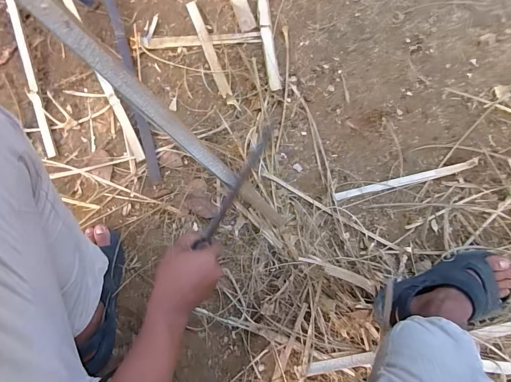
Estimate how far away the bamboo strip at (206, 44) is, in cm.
83.0
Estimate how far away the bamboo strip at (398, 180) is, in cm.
71.0
